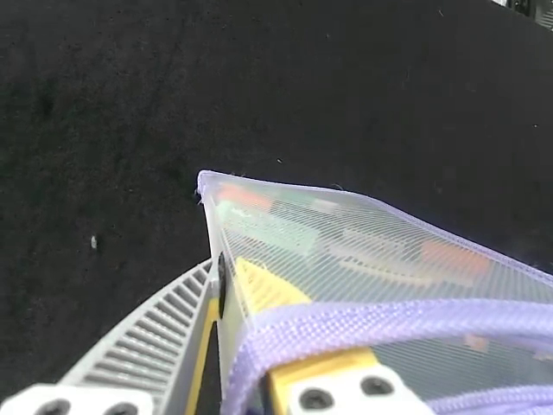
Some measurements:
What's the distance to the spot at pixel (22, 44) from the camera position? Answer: 27.0 cm
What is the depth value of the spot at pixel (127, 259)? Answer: 26.1 cm
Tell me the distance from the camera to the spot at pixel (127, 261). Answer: 26.0 cm
